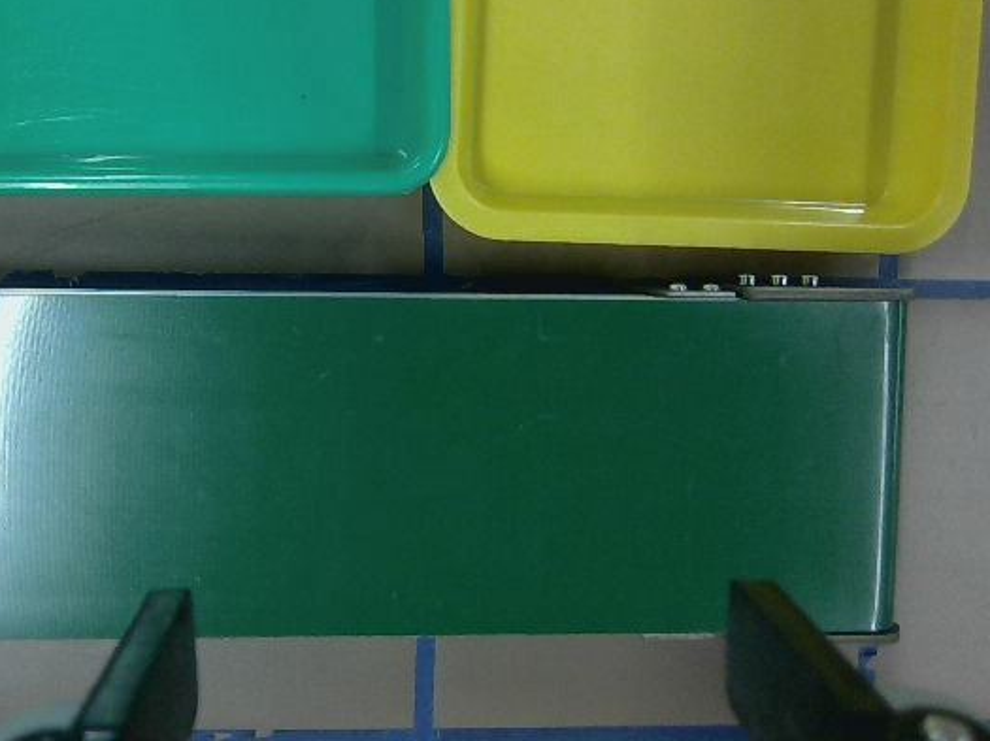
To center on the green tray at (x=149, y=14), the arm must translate left.
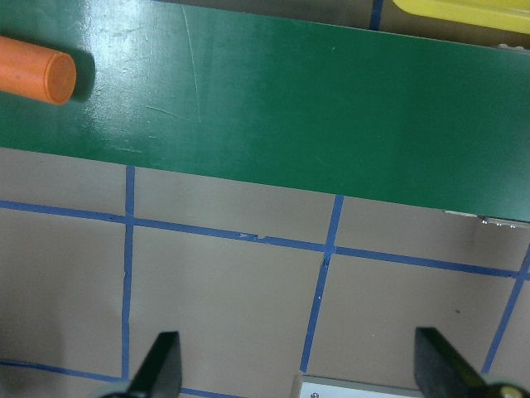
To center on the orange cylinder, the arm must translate left.
